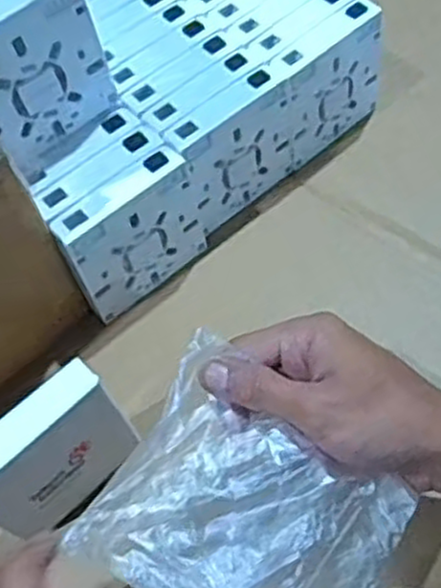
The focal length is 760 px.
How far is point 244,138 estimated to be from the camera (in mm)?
491

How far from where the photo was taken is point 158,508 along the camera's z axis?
0.343m

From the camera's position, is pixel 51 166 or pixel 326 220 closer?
pixel 51 166

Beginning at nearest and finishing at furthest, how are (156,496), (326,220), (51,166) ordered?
(156,496) < (51,166) < (326,220)

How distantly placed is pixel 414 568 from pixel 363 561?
7.4 cm

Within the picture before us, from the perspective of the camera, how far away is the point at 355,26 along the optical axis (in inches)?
19.58

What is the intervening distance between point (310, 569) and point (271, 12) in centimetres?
35.6

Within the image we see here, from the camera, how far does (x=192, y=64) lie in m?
0.494

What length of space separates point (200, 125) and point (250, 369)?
0.173m

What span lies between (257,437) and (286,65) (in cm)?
24.6

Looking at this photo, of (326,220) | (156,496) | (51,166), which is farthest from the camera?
(326,220)

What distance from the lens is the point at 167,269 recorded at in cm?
50.6

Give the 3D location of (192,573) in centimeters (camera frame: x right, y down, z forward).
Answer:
(-1.2, 12.2, 32.7)

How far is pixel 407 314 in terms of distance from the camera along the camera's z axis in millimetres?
485

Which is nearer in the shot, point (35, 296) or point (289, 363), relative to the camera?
point (289, 363)

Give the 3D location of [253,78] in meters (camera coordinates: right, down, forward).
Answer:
(0.021, -0.133, 0.480)

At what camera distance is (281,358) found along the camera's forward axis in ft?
1.219

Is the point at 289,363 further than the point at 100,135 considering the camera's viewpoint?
No

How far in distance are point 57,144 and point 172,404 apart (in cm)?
18.5

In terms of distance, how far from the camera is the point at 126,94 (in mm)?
485

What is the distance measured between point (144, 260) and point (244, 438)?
16.7 centimetres

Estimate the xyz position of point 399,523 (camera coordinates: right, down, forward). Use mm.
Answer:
(82, 106, 338)

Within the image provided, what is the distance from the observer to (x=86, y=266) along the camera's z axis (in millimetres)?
451
